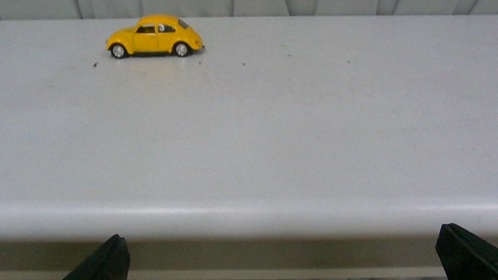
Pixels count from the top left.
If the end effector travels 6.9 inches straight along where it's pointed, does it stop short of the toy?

Yep

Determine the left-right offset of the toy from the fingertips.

4.2 inches left

